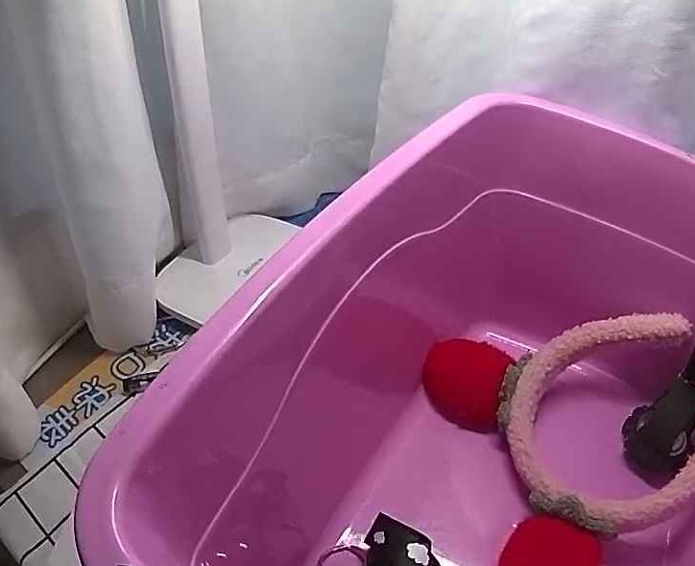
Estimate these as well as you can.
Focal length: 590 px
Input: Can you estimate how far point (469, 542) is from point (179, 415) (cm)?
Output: about 21.9 cm
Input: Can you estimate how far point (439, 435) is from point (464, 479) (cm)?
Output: about 3.7 cm
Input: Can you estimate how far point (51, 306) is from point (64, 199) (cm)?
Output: about 13.1 cm
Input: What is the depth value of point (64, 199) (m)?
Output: about 0.353 m
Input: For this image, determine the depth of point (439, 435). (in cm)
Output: about 38.0 cm
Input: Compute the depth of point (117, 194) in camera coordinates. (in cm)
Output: about 36.6 cm
